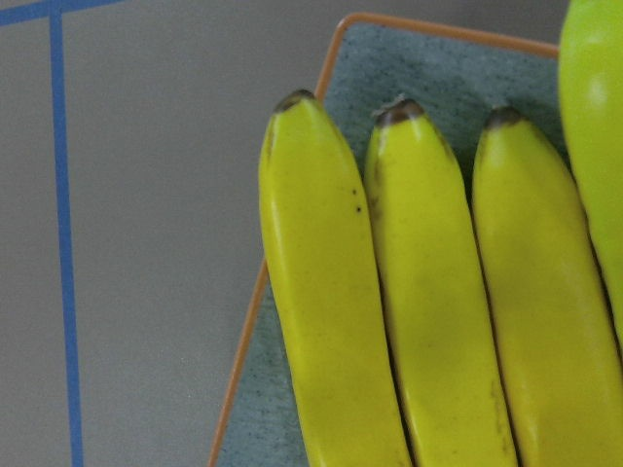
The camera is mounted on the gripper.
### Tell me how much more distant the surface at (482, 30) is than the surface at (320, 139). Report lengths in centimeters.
6.8 centimetres.

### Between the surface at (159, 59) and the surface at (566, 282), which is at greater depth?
The surface at (159, 59).

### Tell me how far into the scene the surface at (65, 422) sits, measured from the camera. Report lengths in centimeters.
30.4 centimetres.

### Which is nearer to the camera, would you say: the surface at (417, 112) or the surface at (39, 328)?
The surface at (417, 112).

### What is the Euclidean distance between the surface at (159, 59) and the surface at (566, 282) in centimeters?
23.5 centimetres.

